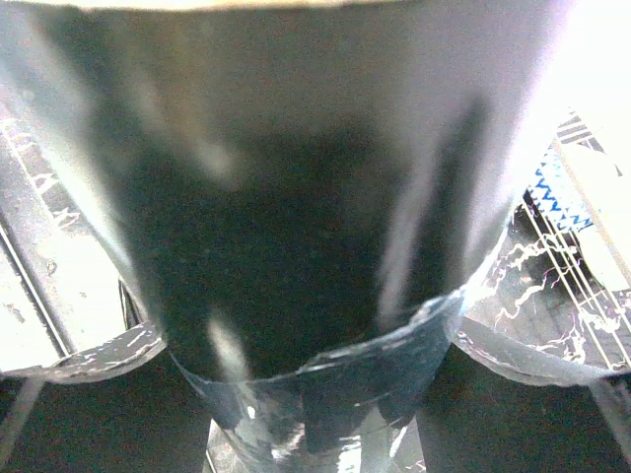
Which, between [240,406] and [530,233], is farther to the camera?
[530,233]

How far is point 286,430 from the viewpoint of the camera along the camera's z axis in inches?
2.99

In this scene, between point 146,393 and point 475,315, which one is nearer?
point 146,393

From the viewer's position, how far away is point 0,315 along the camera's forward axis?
1.055 feet

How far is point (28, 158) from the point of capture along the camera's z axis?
0.363 m

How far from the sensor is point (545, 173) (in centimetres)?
47.3

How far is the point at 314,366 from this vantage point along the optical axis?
0.063m

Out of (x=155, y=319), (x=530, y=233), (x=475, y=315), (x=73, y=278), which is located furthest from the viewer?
(x=530, y=233)

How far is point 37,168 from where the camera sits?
36.2 centimetres

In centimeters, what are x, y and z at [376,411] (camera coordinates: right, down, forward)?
(1.1, 3.4, 7.5)

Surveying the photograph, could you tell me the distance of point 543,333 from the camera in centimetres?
46.3

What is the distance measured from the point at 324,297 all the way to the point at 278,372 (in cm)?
1.8

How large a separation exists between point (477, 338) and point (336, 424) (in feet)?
0.126

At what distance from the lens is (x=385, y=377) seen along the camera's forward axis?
69mm

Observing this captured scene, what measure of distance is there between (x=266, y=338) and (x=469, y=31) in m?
0.048

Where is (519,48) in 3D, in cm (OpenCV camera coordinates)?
(2.2, -2.1, 4.1)

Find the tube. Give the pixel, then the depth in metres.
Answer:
(315,227), 0.049 metres
